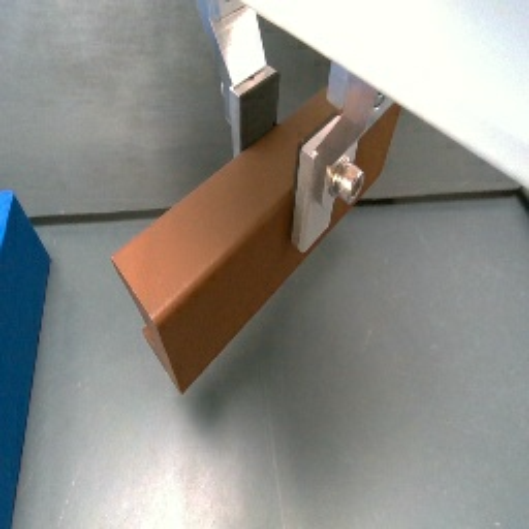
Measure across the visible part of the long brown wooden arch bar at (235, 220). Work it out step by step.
Real size ≈ 5.8 cm
Opposite edges: (205, 183), (283, 280)
Size in pixels = √((283 - 205)² + (280 - 183)²) = 124 px
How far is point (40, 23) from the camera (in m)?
0.222
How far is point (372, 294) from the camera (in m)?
0.236
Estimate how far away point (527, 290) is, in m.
0.246
